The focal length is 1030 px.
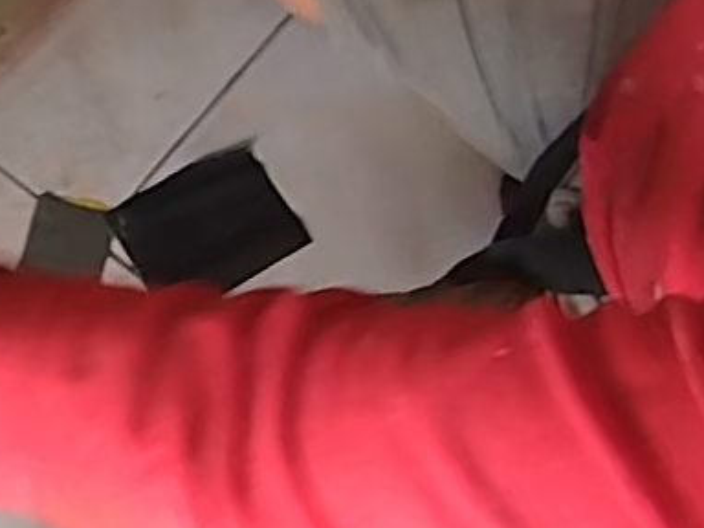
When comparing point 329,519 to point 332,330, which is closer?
point 329,519

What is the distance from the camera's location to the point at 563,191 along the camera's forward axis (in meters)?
0.580

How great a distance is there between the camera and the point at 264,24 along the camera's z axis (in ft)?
3.048

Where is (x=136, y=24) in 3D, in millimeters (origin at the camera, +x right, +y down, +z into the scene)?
(-198, -221, 929)

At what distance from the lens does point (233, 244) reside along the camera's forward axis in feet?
2.832

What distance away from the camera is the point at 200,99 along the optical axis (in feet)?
2.952

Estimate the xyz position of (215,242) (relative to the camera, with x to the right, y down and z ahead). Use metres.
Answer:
(-0.115, -0.018, 0.860)

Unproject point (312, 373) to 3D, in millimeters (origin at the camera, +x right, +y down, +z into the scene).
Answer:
(-13, 34, 320)

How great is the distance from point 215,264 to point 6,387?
526 mm

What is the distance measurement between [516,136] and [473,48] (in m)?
0.060

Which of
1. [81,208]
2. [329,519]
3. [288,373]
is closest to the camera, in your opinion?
[329,519]

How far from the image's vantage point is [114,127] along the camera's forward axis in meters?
0.885

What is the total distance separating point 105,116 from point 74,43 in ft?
0.282

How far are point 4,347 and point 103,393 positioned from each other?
0.039m

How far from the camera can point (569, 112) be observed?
0.627 metres

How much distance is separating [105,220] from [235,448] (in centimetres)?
55.1

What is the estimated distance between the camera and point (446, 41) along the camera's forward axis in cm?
63.3

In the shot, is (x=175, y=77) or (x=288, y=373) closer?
(x=288, y=373)

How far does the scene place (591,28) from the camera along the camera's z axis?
61.4cm

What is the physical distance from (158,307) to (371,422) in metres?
0.099

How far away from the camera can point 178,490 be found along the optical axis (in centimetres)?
32.4

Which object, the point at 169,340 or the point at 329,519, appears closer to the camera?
the point at 329,519

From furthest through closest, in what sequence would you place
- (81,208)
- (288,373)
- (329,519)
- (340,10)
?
(81,208)
(340,10)
(288,373)
(329,519)
